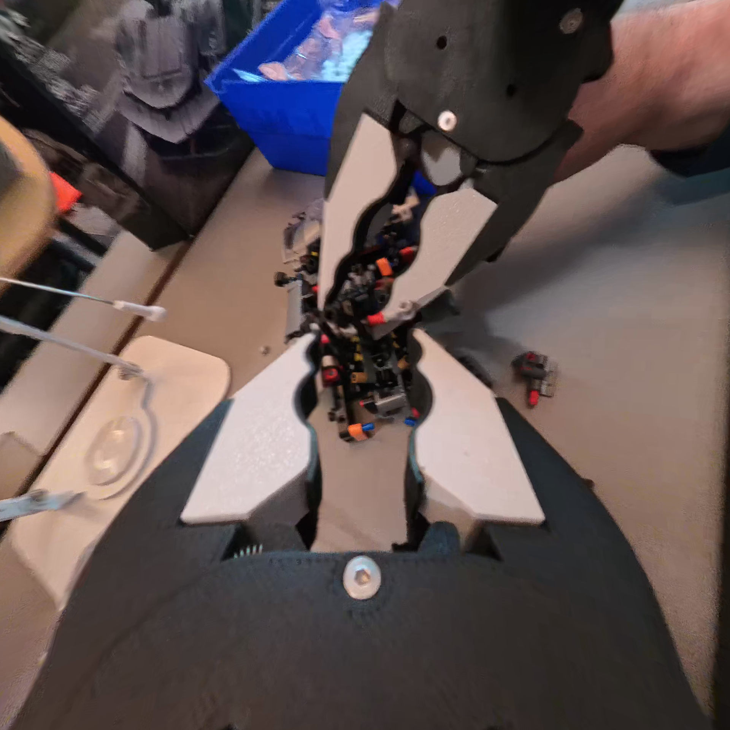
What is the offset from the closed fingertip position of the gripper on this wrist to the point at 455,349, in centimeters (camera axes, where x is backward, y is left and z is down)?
(-7.7, -6.7, 0.4)

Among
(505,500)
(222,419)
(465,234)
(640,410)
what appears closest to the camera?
(505,500)

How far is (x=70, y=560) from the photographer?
10.17 inches

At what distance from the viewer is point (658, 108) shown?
0.15 m

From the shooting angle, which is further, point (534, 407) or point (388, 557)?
point (534, 407)

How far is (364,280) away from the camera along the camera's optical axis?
0.20 metres

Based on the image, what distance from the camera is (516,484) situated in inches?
2.67

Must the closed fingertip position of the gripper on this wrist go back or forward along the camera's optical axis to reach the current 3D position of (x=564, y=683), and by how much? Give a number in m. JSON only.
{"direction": "back", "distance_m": 0.112}

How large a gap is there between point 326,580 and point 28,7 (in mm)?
460

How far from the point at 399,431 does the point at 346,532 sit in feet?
0.24

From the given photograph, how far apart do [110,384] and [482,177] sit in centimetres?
39.6

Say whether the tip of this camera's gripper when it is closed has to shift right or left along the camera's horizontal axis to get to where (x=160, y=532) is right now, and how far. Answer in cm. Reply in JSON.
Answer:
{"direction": "left", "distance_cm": 4.0}

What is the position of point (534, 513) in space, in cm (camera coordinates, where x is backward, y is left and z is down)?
(-6.2, -3.4, 3.0)

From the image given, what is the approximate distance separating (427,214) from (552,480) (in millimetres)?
119

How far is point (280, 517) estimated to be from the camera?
0.07 meters

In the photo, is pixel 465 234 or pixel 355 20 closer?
pixel 465 234

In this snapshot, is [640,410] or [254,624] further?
[640,410]

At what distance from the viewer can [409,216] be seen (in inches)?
9.81

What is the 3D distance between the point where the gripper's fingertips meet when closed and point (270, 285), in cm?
20.8

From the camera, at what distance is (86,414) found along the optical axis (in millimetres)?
325

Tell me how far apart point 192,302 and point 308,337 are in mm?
292

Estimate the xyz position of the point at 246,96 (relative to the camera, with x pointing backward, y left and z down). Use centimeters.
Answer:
(-30.6, 11.8, -26.9)

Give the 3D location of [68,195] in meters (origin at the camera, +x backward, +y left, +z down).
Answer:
(-2.242, 2.173, -1.243)

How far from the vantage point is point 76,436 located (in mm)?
317

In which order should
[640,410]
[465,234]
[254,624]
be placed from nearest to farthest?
[254,624] → [465,234] → [640,410]

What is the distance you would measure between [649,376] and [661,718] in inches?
7.83

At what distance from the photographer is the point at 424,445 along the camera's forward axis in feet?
0.25
